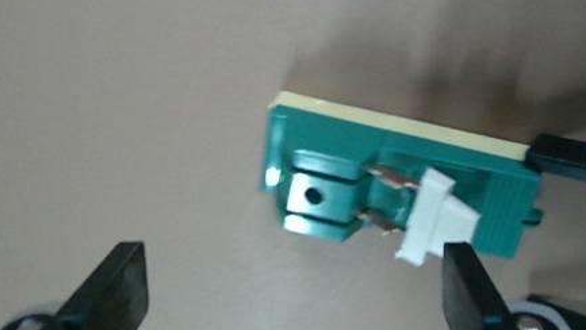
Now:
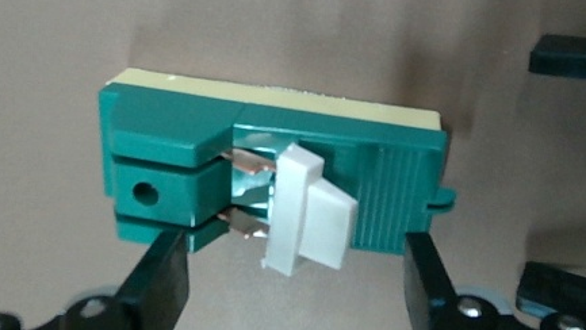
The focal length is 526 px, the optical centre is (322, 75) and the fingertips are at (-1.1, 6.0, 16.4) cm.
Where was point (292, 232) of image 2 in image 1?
[426, 234]
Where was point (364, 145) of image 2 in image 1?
[481, 172]
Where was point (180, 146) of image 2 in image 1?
[346, 163]
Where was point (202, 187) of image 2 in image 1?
[356, 194]
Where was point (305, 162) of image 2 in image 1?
[443, 183]
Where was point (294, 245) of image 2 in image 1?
[426, 243]
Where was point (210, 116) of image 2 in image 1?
[363, 140]
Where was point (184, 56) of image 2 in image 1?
[330, 85]
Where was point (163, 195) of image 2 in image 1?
[325, 198]
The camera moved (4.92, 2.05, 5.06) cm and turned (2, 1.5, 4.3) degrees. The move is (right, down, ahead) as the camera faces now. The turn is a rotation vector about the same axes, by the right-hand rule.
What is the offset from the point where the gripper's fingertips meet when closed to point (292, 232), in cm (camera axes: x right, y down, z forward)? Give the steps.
Same point in image 1: (426, 234)
Lens distortion: small
Without the rotation = (426, 234) rotated by (-2, -1.5, -4.3) degrees = (425, 246)
Disparity in x = 425 - 292 = 133 px
Pixels from centre = 425 - 322 = 103 px
Depth = (focal length * move right - pixels from centre * move ahead) / disparity = (526 * 4.92 - 103 * 5.06) / 133 = (2587.92 - 521.18) / 133 = 2066.74 / 133 = 15.5 cm
Right of the camera = (x - centre x) * depth / focal length = (292 - 322) * 15.5 / 526 = -0.9 cm
Down from the camera = (y - centre y) * depth / focal length = (232 - 75) * 15.5 / 526 = 4.6 cm
From the fingertips = (right, down, depth) - fingertips = (-0.9, 4.6, 15.5) - (-1.1, 6.0, 16.4) = (0.2, -1.4, -0.9) cm
Is that point where the fingertips would close? maybe
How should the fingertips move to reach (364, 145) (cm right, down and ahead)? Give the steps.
Same point in image 1: (481, 172)
Lens distortion: small
Without the rotation = (481, 172) rotated by (-2, -1.5, -4.3) degrees = (475, 179)
Disparity in x = 475 - 364 = 111 px
Pixels from centre = 475 - 322 = 153 px
Depth = (focal length * move right - pixels from centre * move ahead) / disparity = (526 * 4.92 - 153 * 5.06) / 111 = (2587.92 - 774.18) / 111 = 1813.74 / 111 = 16.3 cm
Right of the camera = (x - centre x) * depth / focal length = (364 - 322) * 16.3 / 526 = 1.3 cm
Down from the camera = (y - centre y) * depth / focal length = (145 - 75) * 16.3 / 526 = 2.2 cm
From the fingertips = (right, down, depth) - fingertips = (1.3, 2.2, 16.3) - (-1.1, 6.0, 16.4) = (2.4, -3.8, -0.1) cm
Is that point where the fingertips would close? no
